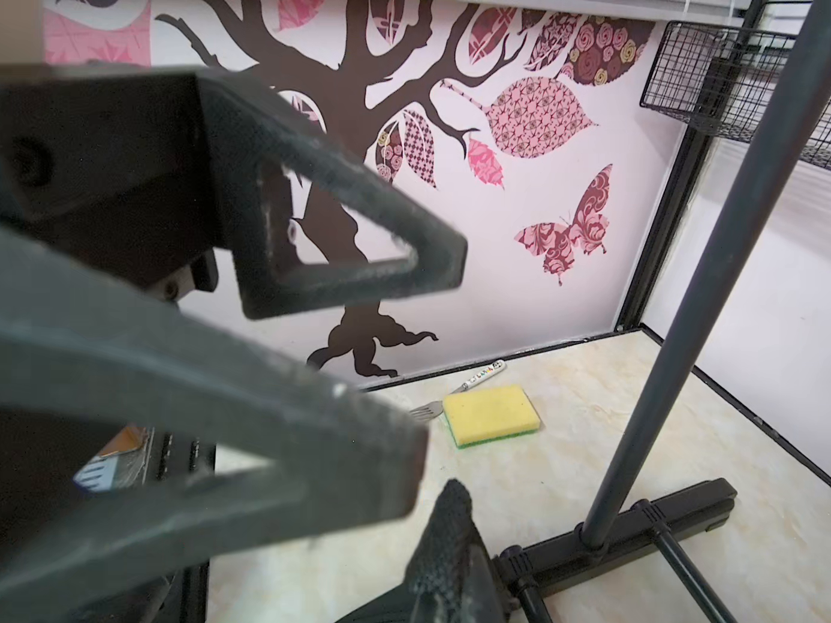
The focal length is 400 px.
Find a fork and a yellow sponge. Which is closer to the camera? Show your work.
Fork: pixel (490, 370), depth ~ 62.1 cm
Yellow sponge: pixel (494, 413), depth ~ 53.9 cm
Depths: 53.9 < 62.1
Closer to the camera: yellow sponge
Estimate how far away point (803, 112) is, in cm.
18.6
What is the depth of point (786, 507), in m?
0.486
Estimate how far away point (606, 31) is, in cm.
48.9
